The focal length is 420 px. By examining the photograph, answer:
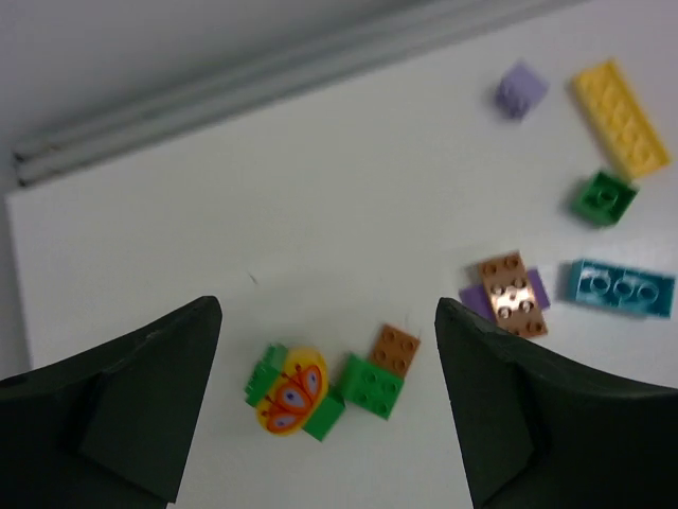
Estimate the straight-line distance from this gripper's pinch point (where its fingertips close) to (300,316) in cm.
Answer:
20.7

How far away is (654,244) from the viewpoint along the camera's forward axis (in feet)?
1.034

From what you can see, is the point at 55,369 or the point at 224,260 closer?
the point at 55,369

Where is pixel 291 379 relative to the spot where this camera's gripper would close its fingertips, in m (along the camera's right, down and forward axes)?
(-0.031, 0.071, 0.155)

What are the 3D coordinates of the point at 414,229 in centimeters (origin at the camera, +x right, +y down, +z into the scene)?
(6.1, -2.5, 34.5)

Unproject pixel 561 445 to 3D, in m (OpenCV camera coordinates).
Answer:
(0.035, 0.029, 0.065)

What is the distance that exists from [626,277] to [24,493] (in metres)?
0.348

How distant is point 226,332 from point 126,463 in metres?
0.278

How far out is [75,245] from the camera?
39.3 centimetres

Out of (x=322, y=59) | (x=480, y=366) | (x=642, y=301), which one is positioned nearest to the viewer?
(x=480, y=366)

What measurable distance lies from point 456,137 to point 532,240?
0.106 metres

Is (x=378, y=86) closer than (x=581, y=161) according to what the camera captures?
No

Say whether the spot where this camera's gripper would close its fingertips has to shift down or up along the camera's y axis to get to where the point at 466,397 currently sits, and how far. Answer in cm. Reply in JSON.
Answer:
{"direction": "down", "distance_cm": 2.2}

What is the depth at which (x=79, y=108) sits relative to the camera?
16.43 inches

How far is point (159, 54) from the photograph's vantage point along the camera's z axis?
0.374 m

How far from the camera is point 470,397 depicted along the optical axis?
0.112 m

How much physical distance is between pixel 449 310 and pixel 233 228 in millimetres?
274

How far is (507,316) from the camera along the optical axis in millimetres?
300

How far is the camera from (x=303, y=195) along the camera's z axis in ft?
1.193

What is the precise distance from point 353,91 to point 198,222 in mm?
182

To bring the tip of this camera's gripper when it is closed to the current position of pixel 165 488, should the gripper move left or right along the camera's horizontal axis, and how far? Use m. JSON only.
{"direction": "left", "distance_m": 0.040}

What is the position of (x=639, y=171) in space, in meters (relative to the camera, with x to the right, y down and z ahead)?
(0.230, -0.068, 0.316)

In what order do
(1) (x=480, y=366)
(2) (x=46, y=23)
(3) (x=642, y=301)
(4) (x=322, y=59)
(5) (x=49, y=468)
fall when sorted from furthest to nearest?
1. (4) (x=322, y=59)
2. (2) (x=46, y=23)
3. (3) (x=642, y=301)
4. (1) (x=480, y=366)
5. (5) (x=49, y=468)

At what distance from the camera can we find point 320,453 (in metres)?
0.337

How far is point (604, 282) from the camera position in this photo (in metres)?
0.302

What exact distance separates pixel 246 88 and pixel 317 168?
0.386 ft

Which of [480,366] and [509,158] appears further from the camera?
[509,158]
